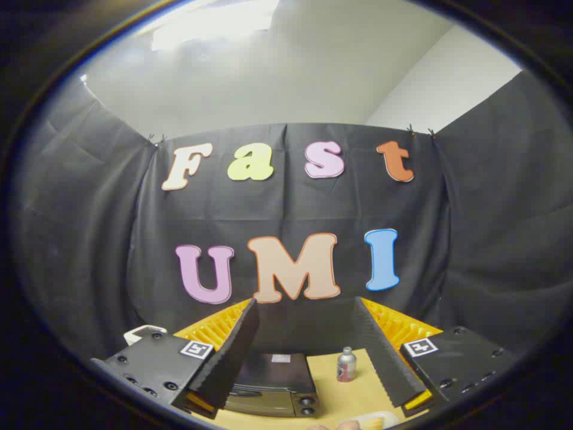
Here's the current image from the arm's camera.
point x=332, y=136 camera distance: 1.01 metres.
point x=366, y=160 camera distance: 0.94 metres.
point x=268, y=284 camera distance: 0.75 metres.
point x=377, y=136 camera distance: 1.01 metres.
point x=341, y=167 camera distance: 0.93 metres.
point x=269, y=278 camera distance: 0.76 metres.
